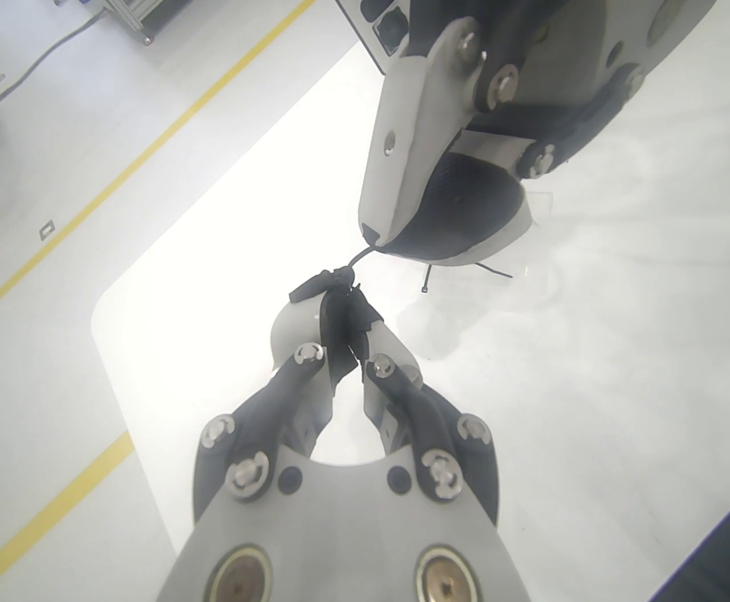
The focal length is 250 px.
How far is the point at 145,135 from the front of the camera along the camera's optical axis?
1731 millimetres

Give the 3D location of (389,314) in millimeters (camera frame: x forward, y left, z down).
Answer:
(266, -40, 17)

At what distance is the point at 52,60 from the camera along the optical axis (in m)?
2.404

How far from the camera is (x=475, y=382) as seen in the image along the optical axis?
227 mm

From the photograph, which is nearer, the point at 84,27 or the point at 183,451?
the point at 183,451

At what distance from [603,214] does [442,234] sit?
0.258 m

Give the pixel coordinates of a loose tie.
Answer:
[426, 278]

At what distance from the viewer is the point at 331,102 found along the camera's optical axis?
38.6 cm

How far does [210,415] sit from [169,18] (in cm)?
319.6

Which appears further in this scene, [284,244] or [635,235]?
[284,244]

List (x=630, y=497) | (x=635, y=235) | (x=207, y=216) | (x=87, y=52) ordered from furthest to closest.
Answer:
1. (x=87, y=52)
2. (x=207, y=216)
3. (x=635, y=235)
4. (x=630, y=497)

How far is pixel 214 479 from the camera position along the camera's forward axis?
0.063 meters

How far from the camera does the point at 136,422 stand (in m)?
0.317

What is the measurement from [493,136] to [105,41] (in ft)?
12.656

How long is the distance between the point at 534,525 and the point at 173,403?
375 mm

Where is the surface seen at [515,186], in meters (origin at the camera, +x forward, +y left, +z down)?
(0.088, -0.057, -0.039)

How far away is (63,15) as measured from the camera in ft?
8.358

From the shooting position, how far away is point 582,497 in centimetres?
18.7
